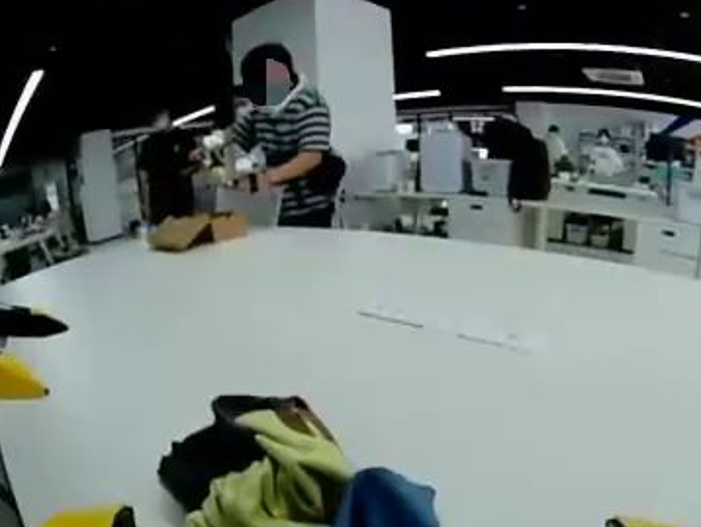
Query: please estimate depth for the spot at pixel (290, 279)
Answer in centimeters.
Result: Maybe 91.8 cm.
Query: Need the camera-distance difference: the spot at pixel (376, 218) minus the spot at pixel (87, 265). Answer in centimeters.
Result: 169.9 cm more distance.
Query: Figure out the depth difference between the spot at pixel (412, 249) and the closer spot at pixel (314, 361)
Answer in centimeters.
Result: The gap is 60.5 cm.
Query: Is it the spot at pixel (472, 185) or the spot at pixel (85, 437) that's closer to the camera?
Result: The spot at pixel (85, 437) is closer to the camera.
